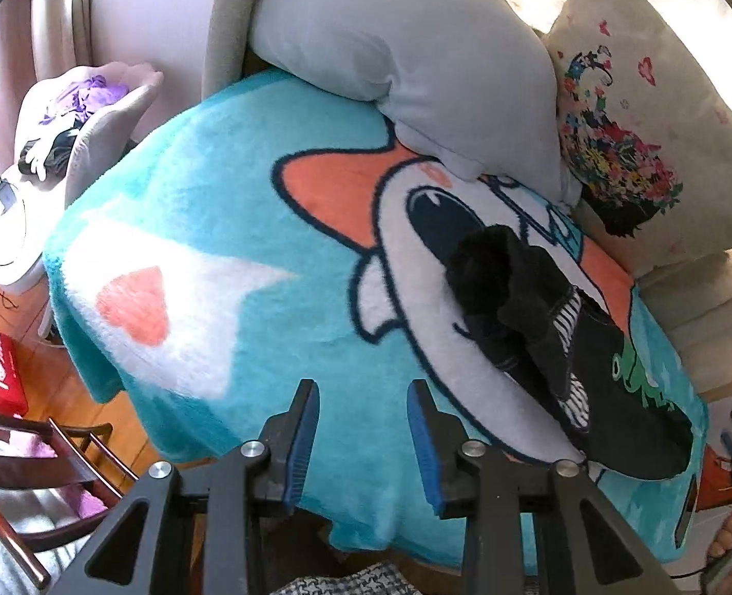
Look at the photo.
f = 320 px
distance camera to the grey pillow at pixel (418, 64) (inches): 9.0
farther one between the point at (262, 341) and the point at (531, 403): point at (531, 403)
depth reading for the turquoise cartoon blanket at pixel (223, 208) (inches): 7.8
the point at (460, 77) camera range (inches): 8.9
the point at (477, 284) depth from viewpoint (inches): 8.3
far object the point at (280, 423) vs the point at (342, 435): point at (342, 435)
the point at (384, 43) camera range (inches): 8.7
